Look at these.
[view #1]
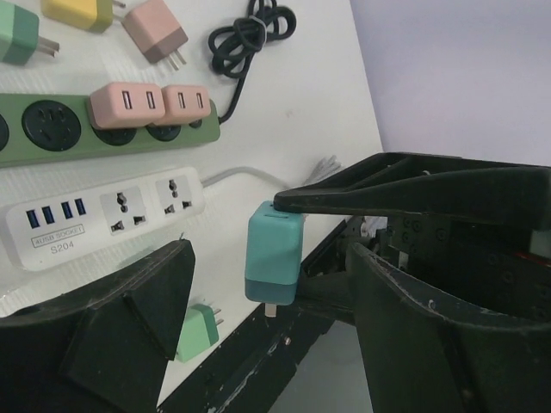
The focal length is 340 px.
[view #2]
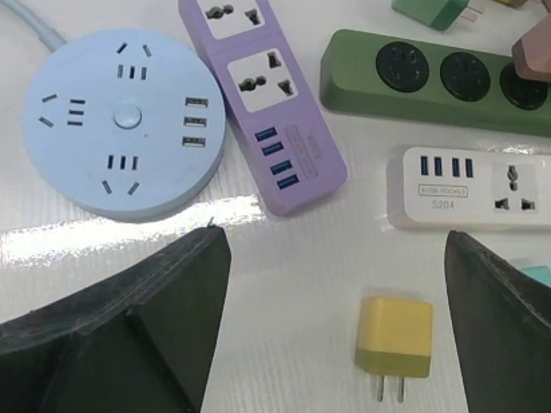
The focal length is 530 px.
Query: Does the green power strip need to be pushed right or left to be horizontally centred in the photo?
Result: left
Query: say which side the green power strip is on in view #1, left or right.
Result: left
